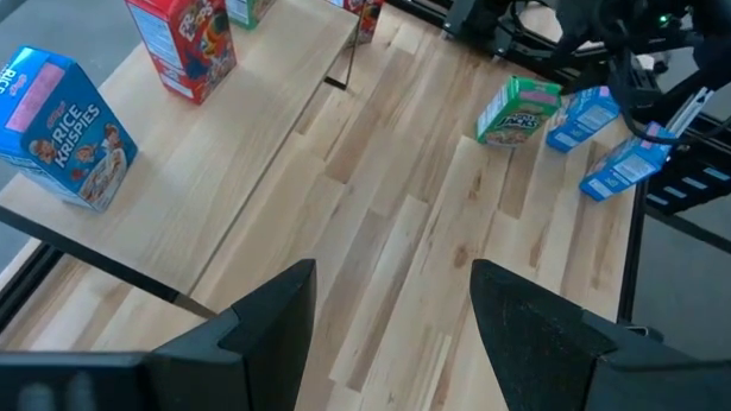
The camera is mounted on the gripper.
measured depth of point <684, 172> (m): 0.77
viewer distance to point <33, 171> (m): 0.28
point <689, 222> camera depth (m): 1.74
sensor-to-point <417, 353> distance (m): 0.50
